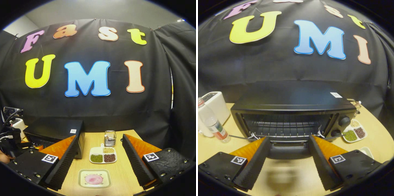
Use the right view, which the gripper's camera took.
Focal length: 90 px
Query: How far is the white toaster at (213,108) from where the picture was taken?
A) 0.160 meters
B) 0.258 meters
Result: B
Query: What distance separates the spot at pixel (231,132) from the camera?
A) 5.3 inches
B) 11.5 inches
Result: B
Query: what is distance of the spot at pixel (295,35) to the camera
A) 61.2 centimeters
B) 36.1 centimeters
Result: B
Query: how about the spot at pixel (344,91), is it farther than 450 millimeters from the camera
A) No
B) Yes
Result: B
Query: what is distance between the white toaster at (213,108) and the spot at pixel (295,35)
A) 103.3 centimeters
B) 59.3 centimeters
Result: B
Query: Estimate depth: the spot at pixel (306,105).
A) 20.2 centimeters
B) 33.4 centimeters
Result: A
